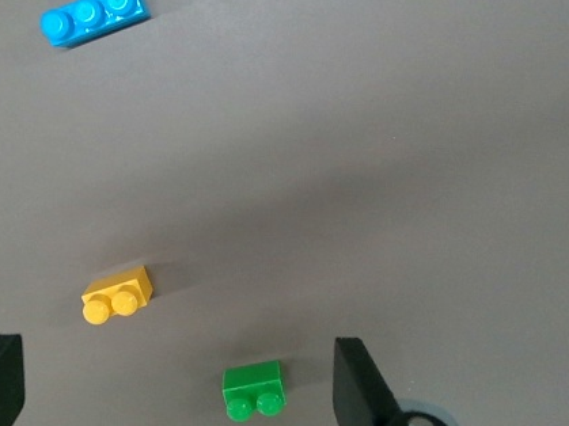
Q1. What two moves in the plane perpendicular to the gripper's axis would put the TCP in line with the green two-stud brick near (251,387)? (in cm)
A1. 4.9 cm to the right, 22.0 cm down

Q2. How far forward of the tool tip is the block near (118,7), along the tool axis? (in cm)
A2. approximately 32.9 cm

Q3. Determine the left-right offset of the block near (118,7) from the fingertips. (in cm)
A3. 7.7 cm to the left

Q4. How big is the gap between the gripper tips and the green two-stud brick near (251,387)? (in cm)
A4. approximately 43.1 cm

